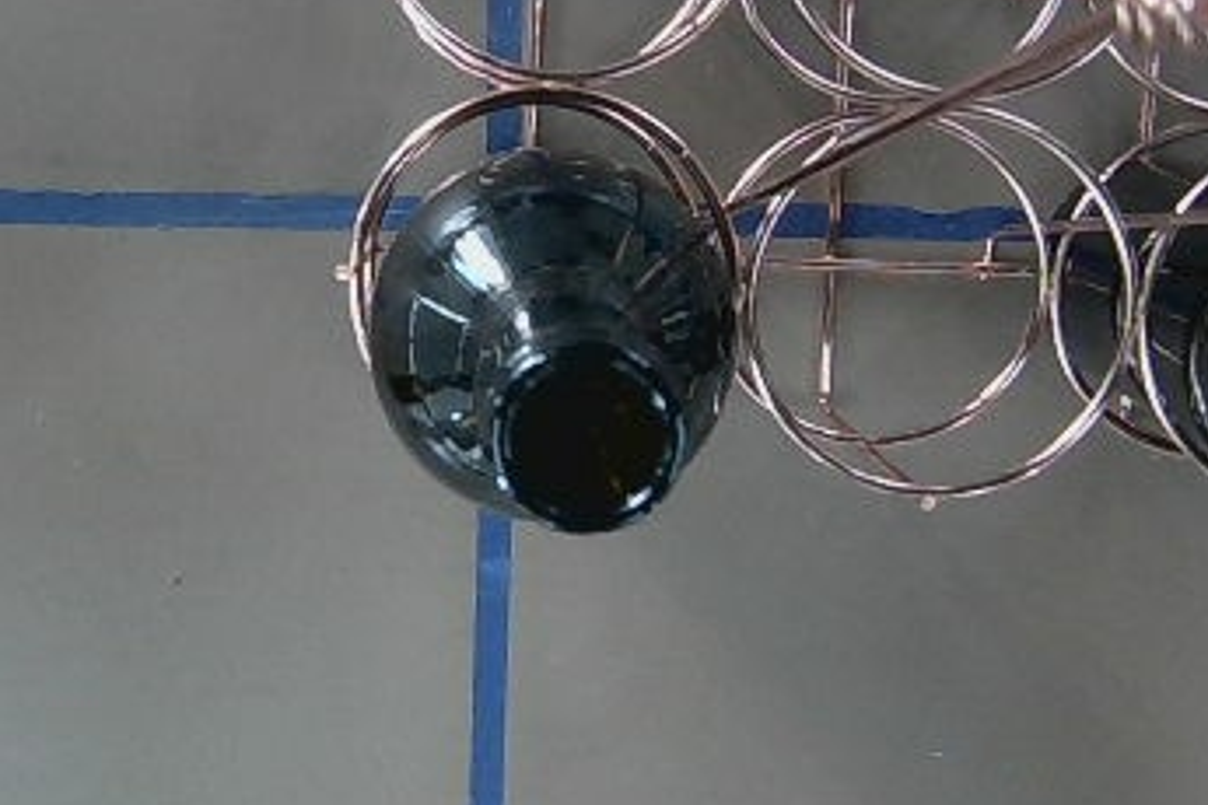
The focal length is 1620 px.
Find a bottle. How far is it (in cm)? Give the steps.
Pixel: (575, 264)
Edge pixels: (381, 275), (721, 393)
Size in the image = √((721 - 381)² + (393 - 275)²) = 360 px
Actual size ≈ 6.8 cm
Depth = focal length × actual size / size in the image = 1620 × 6.8 / 360 = 30.6 cm
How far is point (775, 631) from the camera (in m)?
0.477
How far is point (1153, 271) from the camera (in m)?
0.354
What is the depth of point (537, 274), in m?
0.289
